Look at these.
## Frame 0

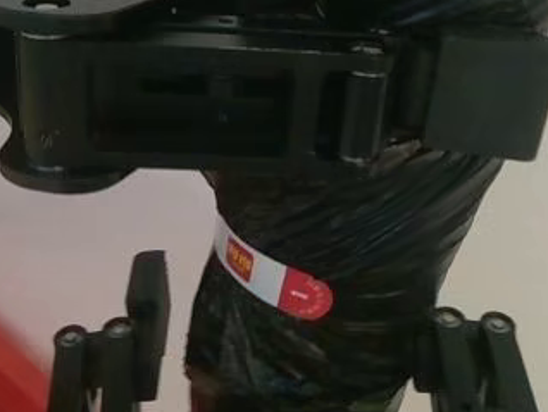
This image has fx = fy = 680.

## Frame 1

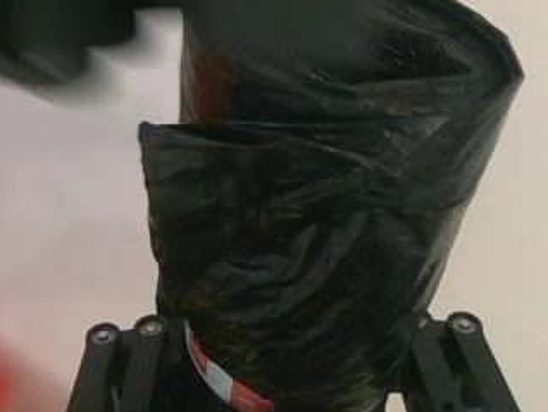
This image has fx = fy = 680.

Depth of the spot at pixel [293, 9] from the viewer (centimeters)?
7.5 cm
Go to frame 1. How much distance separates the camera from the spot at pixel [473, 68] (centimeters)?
10.2 cm
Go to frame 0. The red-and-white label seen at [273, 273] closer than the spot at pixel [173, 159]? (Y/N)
N
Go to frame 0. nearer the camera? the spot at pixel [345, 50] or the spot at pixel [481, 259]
the spot at pixel [345, 50]
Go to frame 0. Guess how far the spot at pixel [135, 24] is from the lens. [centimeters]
9.0 cm
